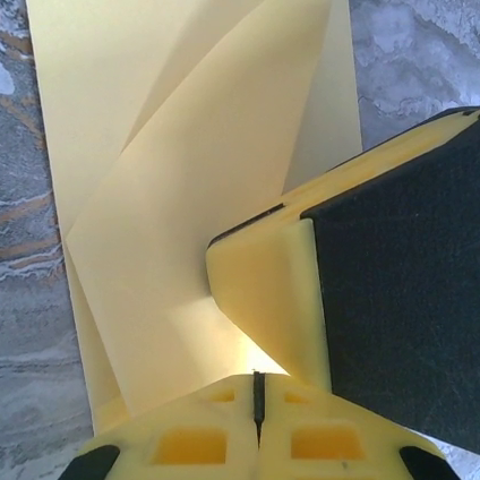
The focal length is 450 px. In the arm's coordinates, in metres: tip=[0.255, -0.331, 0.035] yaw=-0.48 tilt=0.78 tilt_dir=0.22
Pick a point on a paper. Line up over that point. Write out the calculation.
Paper: at (174, 66)
Spot straight below the gripper: (207, 376)
Offset right in the image ≈ -0.010 m
Offset up in the image ≈ 0.075 m
Image right, in the arm's axes = (cos(yaw), sin(yaw)) = (cos(-0.48), sin(-0.48)) = (0.887, -0.462)
Image up, in the arm's axes = (-sin(yaw), cos(yaw)) = (0.462, 0.887)
Move = offset right · image right + offset up · image up = -0.010 · (0.887, -0.462) + 0.075 · (0.462, 0.887) = (0.026, 0.071) m
Target = tip + move = (0.255, -0.331) + (0.026, 0.071) = (0.281, -0.260) m
Distance to move = √(0.026² + 0.071²) = 0.076 m
Lined up to begin with (within 0.02 m)? 0.076 ≥ 0.02, so no
